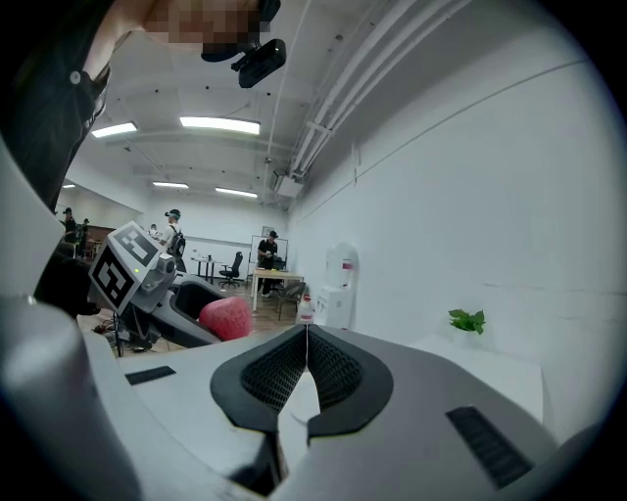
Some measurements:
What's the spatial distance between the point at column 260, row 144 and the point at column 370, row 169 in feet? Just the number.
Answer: 8.5
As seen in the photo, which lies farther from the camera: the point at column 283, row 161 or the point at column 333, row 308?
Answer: point at column 283, row 161
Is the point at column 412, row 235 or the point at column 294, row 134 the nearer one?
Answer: point at column 412, row 235
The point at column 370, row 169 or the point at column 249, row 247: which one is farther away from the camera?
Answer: point at column 249, row 247
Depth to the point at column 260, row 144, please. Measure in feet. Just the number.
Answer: 8.9
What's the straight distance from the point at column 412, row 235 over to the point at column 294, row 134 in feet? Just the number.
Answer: 9.8
